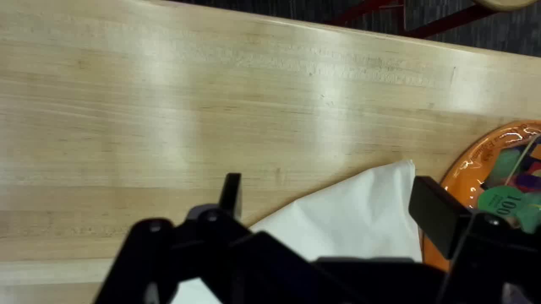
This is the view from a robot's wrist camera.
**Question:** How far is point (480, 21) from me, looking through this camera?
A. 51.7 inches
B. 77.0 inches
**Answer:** A.

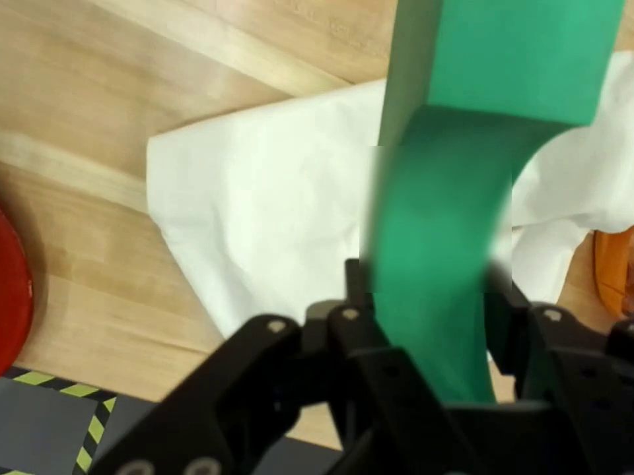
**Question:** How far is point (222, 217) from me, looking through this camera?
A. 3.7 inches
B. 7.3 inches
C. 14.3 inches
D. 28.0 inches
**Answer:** C.

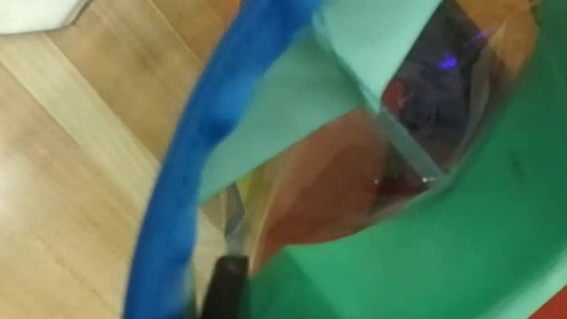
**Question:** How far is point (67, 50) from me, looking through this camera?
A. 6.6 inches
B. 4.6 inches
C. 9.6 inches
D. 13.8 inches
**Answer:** D.

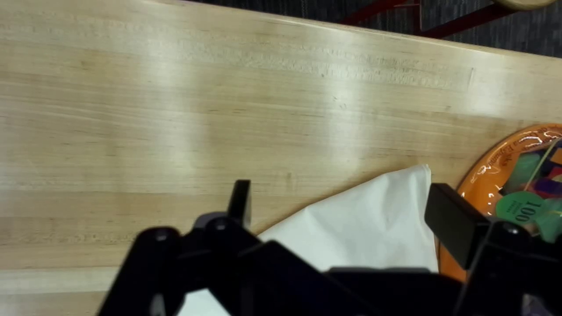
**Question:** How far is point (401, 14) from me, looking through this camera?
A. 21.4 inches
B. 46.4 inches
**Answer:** B.

